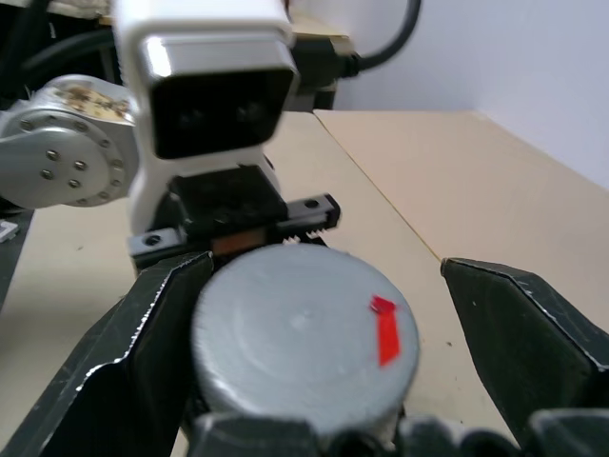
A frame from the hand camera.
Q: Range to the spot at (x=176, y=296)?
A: That's 2.9 in.
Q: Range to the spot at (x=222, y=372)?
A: That's 2.7 in.
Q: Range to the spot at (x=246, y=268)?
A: That's 3.5 in.
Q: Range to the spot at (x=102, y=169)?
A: That's 7.3 in.
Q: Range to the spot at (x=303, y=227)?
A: That's 5.5 in.
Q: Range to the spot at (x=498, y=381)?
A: That's 3.0 in.
